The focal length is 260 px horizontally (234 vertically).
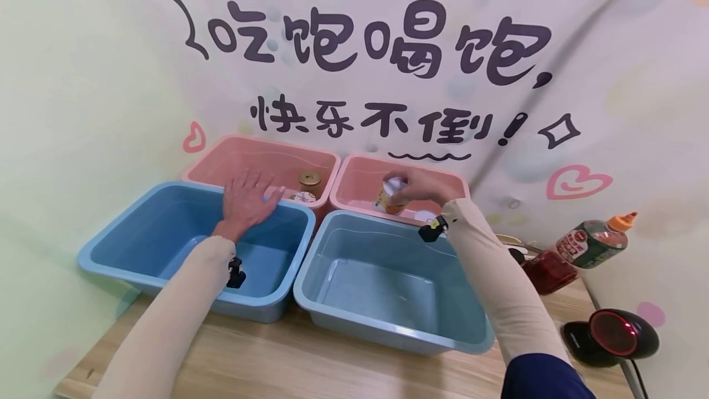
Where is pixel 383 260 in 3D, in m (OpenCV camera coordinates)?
(0.068, 0.162, 0.640)

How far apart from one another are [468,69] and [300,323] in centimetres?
63.9

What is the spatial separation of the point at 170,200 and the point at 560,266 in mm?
858

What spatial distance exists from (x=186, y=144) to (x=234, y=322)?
16.48 inches

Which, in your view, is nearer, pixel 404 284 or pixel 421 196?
pixel 421 196

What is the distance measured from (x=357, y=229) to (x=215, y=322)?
347 millimetres

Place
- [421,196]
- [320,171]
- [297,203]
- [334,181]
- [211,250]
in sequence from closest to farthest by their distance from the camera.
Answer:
[211,250] → [421,196] → [297,203] → [334,181] → [320,171]

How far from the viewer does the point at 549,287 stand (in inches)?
24.74

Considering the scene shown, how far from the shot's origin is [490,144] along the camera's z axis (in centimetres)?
60.2

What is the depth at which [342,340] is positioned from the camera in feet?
1.731

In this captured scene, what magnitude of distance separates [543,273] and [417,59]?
1.968 ft

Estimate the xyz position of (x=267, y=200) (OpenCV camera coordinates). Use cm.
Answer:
(-17.3, 0.2, 52.2)

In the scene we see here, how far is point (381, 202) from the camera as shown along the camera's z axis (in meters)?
0.568

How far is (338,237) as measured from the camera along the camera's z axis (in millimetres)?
602

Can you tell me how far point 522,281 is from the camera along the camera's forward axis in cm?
32.7

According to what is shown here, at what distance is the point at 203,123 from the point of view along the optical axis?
606 millimetres

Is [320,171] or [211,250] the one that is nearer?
[211,250]

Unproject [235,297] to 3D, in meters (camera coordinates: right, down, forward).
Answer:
(-0.176, 0.159, 0.387)

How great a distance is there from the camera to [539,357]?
272 millimetres

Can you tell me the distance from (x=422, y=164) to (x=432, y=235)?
1.022 feet

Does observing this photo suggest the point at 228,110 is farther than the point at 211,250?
Yes

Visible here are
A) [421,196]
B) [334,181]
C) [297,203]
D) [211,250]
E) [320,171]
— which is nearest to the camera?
[211,250]

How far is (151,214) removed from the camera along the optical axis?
1.733ft
